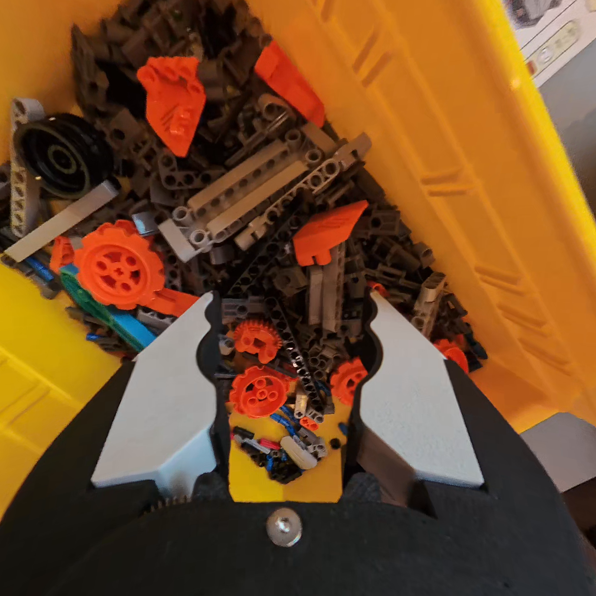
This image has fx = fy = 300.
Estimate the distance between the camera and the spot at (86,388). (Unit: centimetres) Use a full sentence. The distance between the lens and the spot at (86,388) is 15.7cm.
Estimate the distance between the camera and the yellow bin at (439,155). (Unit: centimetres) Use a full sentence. The distance between the lens and the yellow bin at (439,155) is 10.6cm.
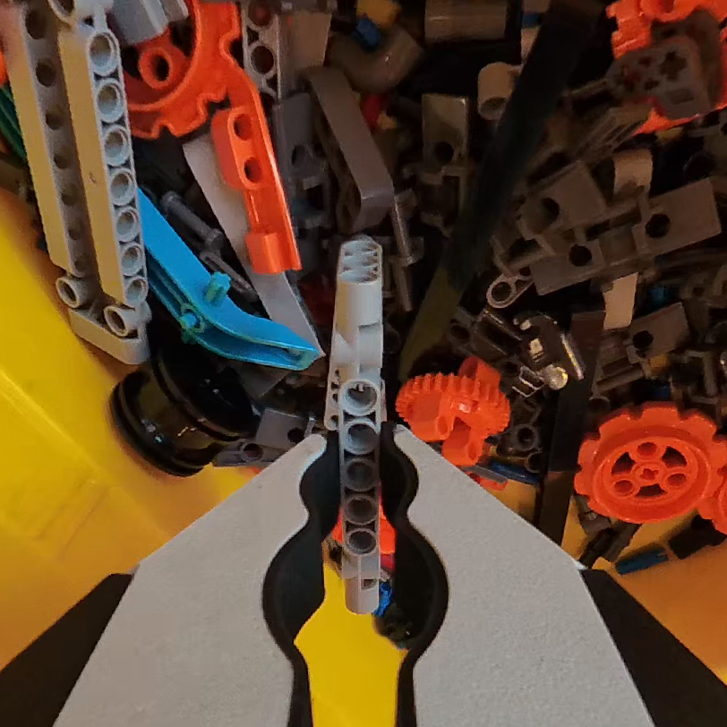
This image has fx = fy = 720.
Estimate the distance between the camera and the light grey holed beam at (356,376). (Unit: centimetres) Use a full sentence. The distance between the lens and the light grey holed beam at (356,376) is 13.8cm.
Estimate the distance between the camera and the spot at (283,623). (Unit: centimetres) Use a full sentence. The distance between the lens and the spot at (283,623) is 9.2cm.
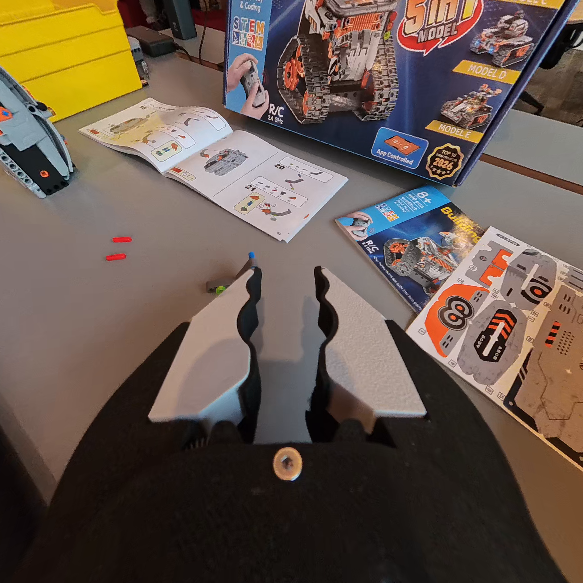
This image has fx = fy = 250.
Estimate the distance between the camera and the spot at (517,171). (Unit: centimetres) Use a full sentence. The distance between the lens and the spot at (517,171) is 30.1cm.
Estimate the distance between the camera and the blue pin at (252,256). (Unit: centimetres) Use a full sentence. The distance between the lens and the blue pin at (252,256) is 20.3cm.
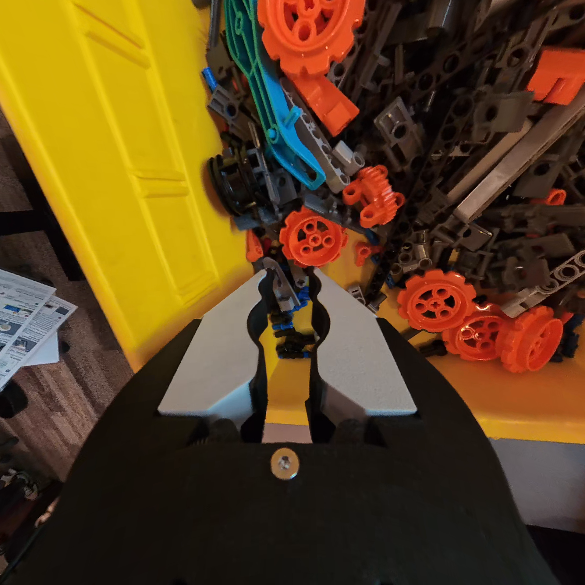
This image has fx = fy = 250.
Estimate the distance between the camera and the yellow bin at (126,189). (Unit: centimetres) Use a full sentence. The distance between the lens and the yellow bin at (126,189) is 8.5cm.
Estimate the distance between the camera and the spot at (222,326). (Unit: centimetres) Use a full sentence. The distance between the lens and the spot at (222,326) is 9.1cm.
